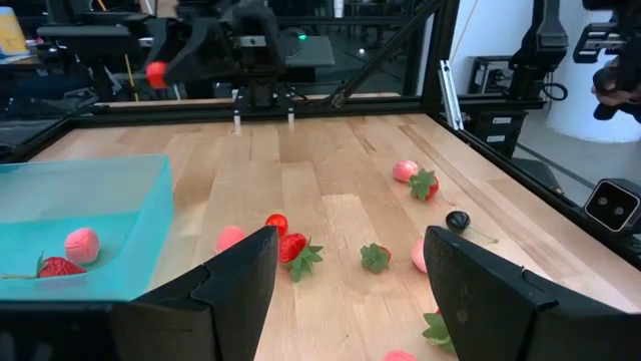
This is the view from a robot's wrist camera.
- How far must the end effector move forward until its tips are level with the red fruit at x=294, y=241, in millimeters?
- 162 mm
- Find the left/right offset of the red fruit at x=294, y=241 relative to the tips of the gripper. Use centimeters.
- Left 3.7 cm
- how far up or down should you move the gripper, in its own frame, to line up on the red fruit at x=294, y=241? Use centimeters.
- Down 9.4 cm
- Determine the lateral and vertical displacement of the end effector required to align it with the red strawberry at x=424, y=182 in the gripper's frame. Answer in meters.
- Right 0.112 m and down 0.078 m
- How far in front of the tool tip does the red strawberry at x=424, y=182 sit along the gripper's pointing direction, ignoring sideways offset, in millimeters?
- 277 mm
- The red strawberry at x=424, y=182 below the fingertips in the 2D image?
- No
